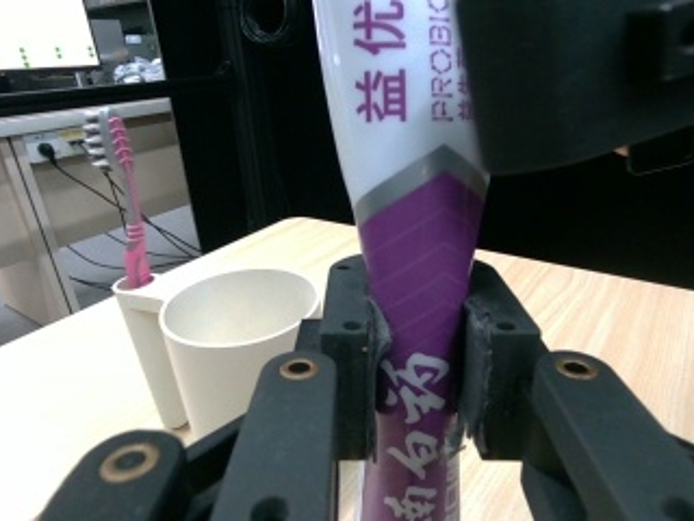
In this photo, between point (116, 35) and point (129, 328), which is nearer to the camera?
point (129, 328)

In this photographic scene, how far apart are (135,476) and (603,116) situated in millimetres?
73

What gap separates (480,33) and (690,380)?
0.331 metres

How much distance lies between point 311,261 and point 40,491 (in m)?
0.303

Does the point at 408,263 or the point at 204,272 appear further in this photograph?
the point at 204,272

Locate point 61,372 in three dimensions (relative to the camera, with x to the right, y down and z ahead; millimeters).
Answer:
(-210, 83, 357)

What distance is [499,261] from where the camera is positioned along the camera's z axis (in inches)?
18.63

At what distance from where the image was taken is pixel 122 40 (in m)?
3.557

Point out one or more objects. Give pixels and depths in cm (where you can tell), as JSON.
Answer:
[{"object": "cup", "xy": [233, 335]}, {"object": "tube", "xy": [410, 218], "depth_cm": 7.9}, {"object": "holder", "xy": [144, 326], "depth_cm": 25.6}]

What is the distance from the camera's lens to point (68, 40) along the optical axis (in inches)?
60.34

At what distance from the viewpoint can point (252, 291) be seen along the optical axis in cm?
26.3

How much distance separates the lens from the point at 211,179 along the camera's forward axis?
135.1cm

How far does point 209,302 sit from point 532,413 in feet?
0.681

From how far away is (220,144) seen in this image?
1.311 metres

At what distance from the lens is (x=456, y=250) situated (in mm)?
81

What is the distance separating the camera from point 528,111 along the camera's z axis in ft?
0.203

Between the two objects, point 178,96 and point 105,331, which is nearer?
point 105,331

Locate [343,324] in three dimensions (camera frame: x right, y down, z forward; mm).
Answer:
(0, 10, 78)
